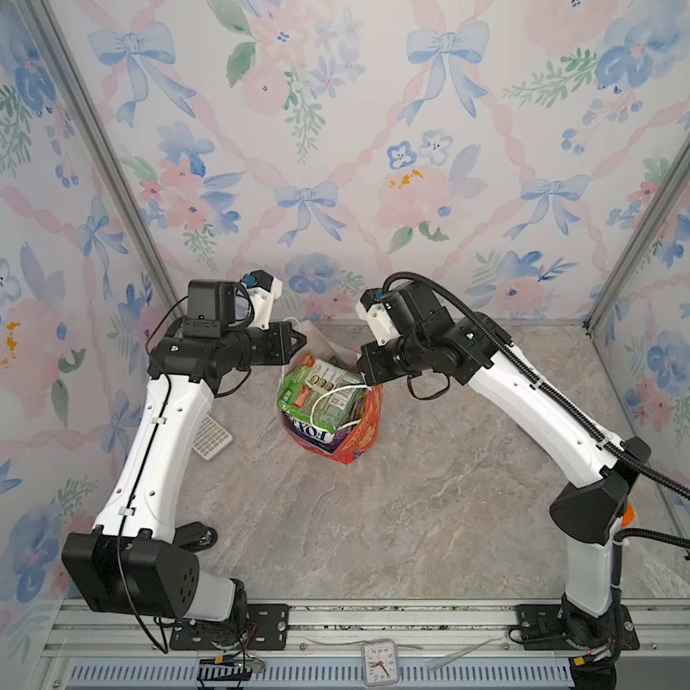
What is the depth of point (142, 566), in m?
0.391
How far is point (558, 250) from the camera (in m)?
1.092
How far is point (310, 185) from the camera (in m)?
0.963
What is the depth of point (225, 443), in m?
0.978
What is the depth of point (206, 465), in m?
0.952
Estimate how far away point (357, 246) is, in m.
1.080
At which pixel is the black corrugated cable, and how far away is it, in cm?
(503, 332), 53.5 cm
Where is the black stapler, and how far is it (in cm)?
(195, 536), 80.6 cm
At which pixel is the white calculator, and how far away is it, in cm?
(212, 438), 98.2 cm
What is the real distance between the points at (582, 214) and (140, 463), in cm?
105.1
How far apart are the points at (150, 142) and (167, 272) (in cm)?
33.0
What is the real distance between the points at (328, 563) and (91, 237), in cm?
80.2
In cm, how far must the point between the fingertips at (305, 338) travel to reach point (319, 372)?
7.3
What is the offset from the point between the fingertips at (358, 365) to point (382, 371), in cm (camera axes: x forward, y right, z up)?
-9.5, 3.8, -0.9
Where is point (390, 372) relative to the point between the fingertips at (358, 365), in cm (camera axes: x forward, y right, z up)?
-9.4, 5.0, -1.0
